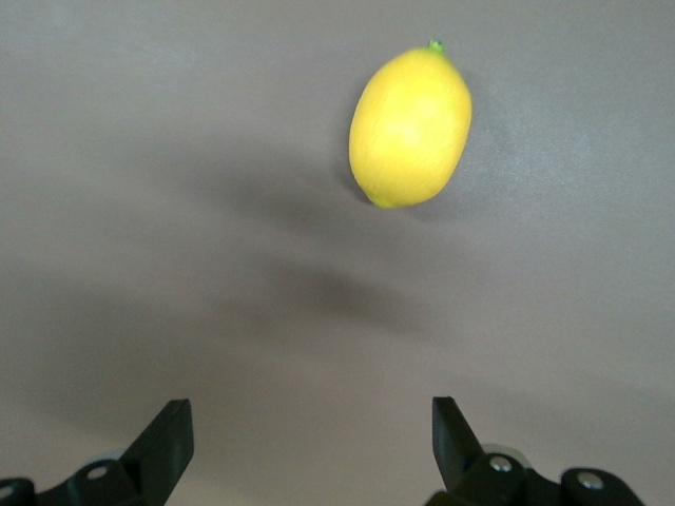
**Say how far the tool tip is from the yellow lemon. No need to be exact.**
About 13 centimeters

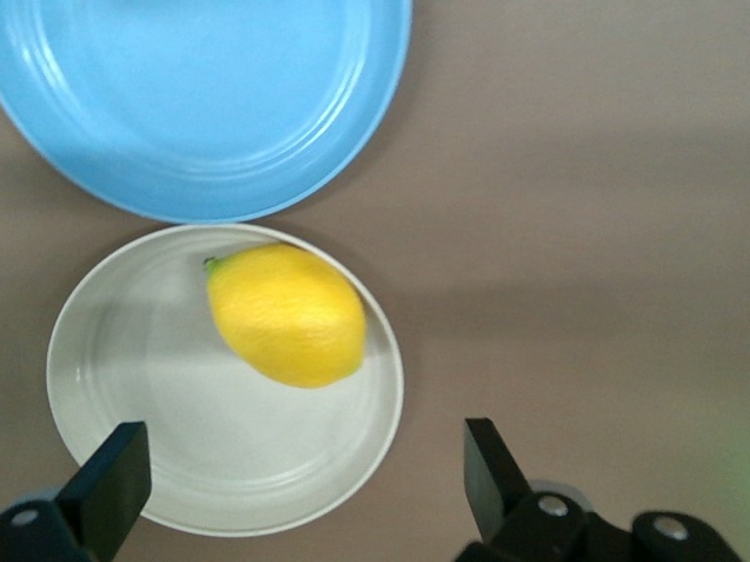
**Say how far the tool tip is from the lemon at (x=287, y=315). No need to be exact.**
About 9 centimeters

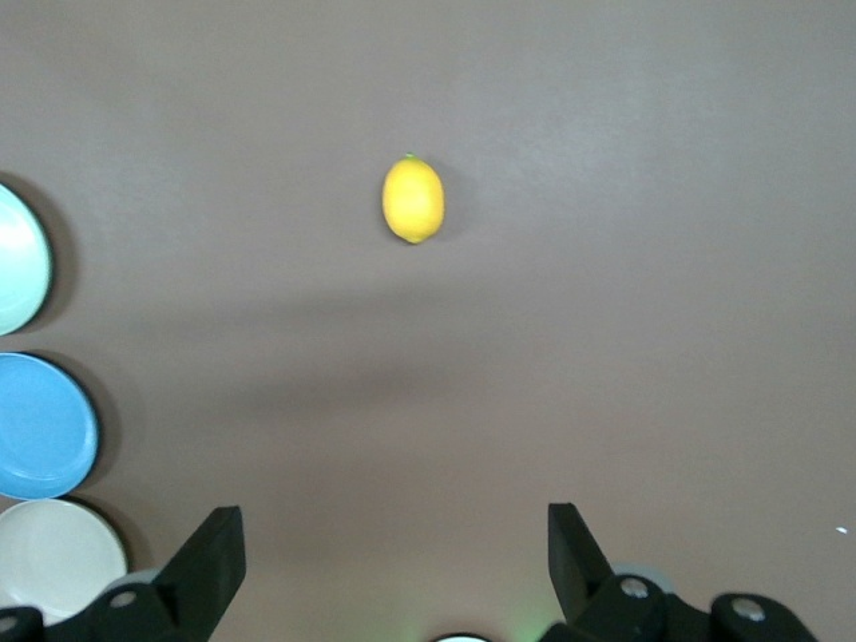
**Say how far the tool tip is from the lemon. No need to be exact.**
About 41 centimeters

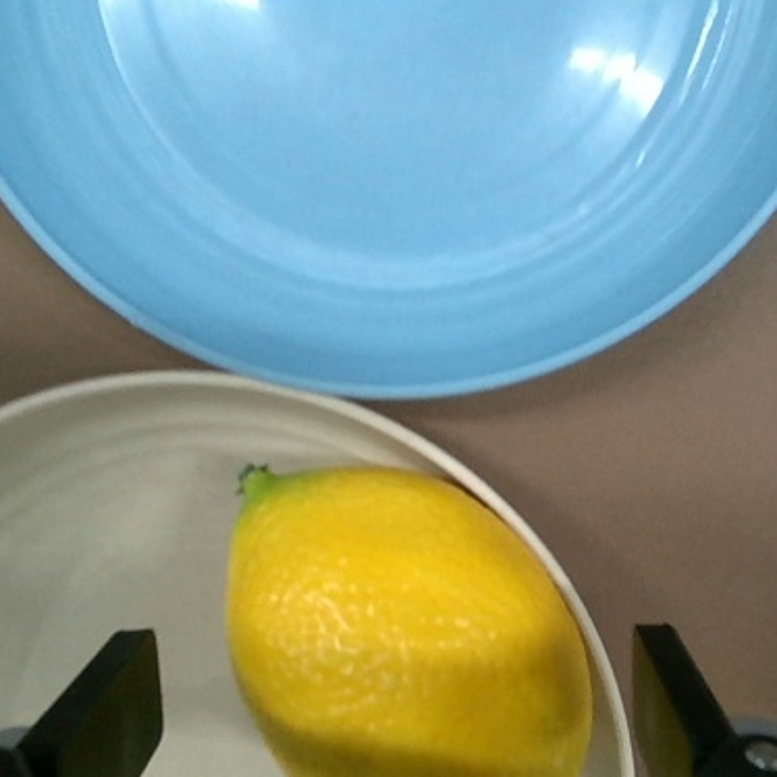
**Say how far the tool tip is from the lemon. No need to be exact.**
About 2 centimeters

